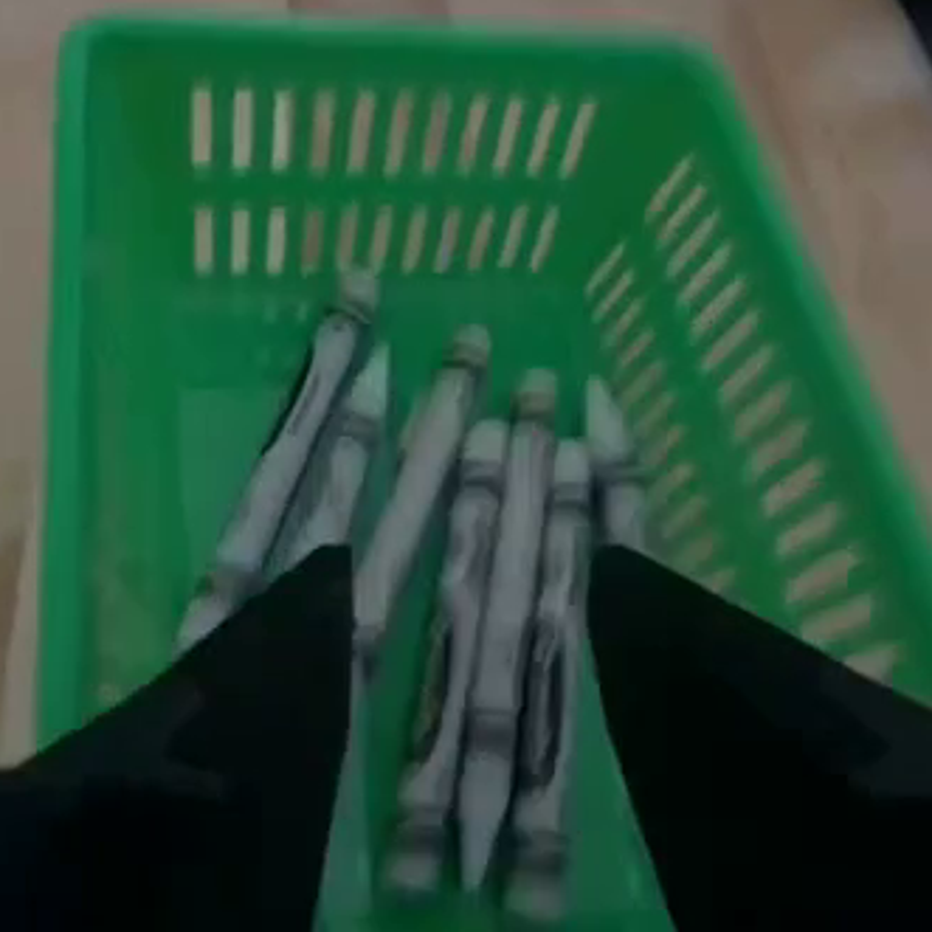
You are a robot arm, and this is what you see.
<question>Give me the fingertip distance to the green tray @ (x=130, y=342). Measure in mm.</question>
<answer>Estimated at 71 millimetres.</answer>
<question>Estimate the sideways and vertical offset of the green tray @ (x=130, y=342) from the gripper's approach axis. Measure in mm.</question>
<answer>It's 53 millimetres left and 20 millimetres up in the gripper's frame.</answer>
